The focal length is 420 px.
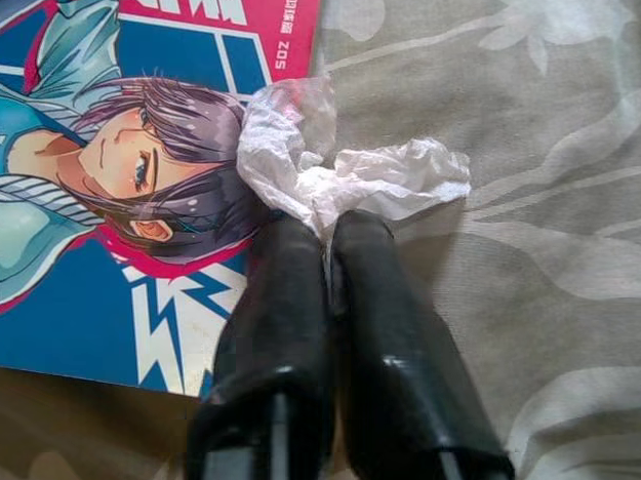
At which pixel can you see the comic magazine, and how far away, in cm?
(104, 167), 10.2 cm

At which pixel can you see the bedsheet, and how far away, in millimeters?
(523, 229), 110 millimeters

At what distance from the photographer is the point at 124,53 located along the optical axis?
0.369 ft

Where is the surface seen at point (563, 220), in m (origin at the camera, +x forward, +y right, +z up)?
(0.111, 0.066, 0.005)

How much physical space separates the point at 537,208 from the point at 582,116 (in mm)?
32

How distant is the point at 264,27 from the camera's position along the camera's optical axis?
11.8 centimetres

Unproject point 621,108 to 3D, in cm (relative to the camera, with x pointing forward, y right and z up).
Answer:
(11.8, 8.6, 3.8)

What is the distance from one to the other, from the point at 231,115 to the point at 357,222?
45 millimetres

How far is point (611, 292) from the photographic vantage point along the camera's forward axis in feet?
0.347

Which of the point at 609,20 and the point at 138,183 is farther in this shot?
the point at 609,20

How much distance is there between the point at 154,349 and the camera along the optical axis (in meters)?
0.089

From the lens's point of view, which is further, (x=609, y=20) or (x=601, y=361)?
(x=609, y=20)

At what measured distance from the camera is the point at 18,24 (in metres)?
0.113

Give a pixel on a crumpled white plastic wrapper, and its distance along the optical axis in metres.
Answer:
[328,177], 0.109 metres

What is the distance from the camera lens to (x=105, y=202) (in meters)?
0.098

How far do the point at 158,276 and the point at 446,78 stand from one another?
0.308 feet

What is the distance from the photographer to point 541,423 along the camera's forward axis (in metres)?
0.103

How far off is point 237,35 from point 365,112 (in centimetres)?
4.3

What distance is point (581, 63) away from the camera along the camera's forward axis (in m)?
0.122
